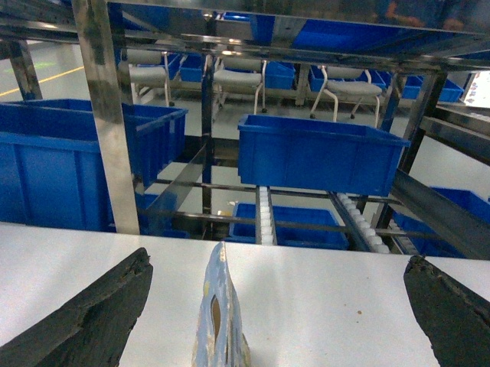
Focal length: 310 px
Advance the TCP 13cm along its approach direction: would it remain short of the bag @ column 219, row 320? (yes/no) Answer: no
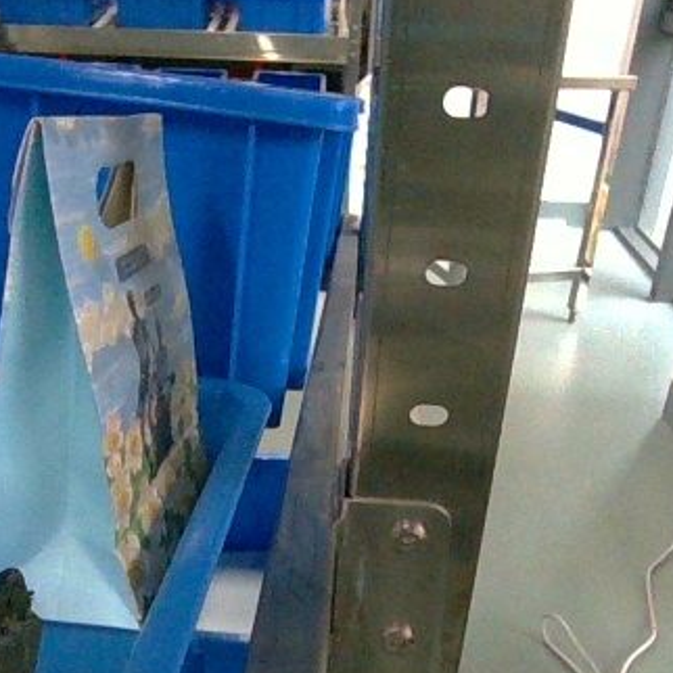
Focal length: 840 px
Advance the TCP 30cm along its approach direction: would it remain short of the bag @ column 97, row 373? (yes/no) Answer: no
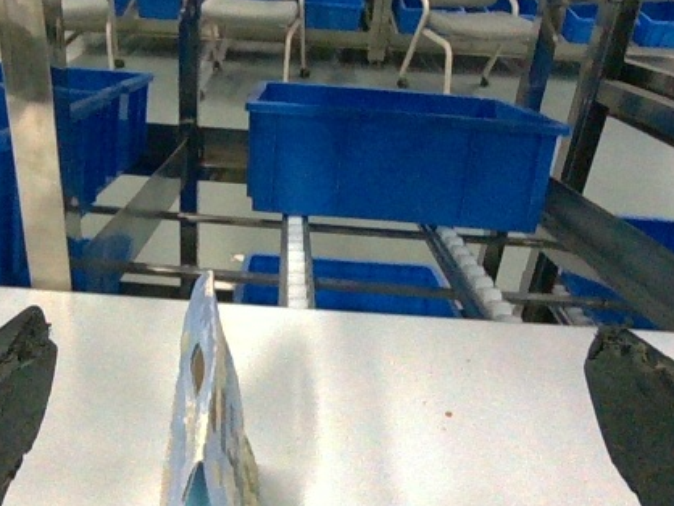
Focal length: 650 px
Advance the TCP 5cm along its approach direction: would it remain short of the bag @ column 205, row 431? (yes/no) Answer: yes
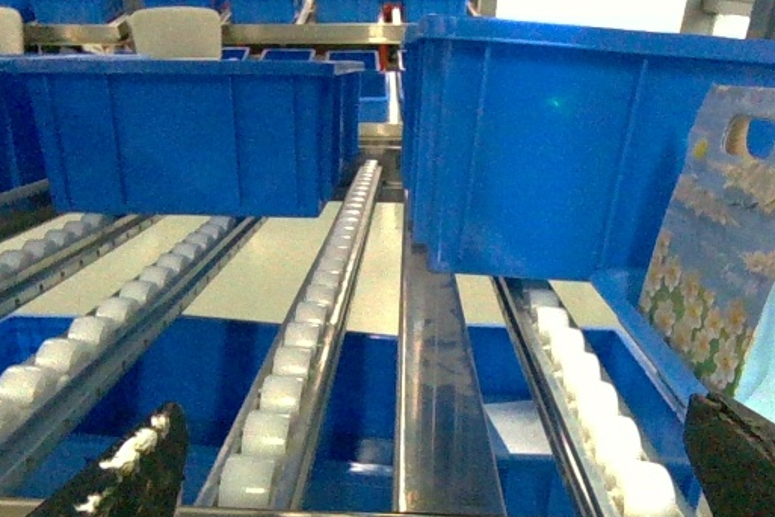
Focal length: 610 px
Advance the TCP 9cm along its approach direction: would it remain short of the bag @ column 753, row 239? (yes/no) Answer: yes
